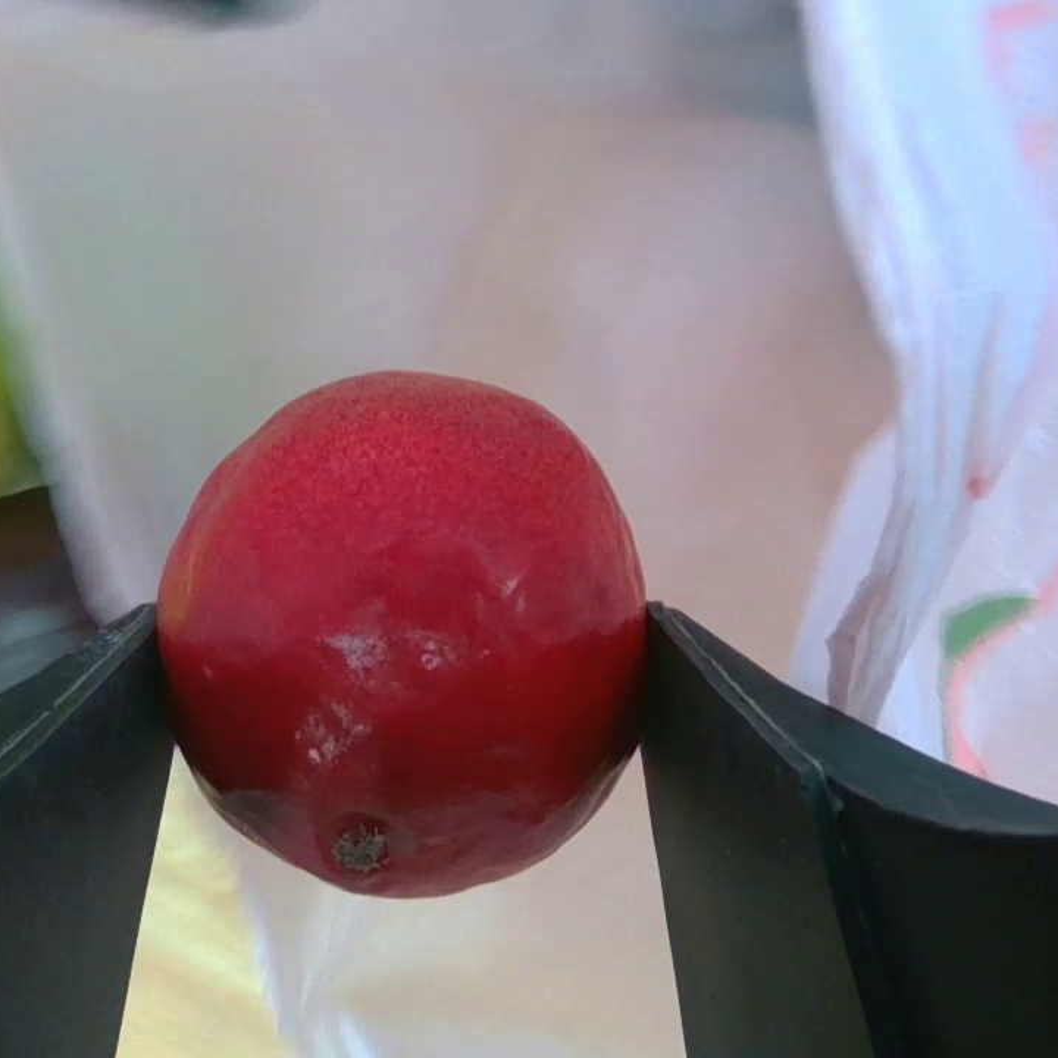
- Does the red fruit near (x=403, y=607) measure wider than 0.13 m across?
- No.
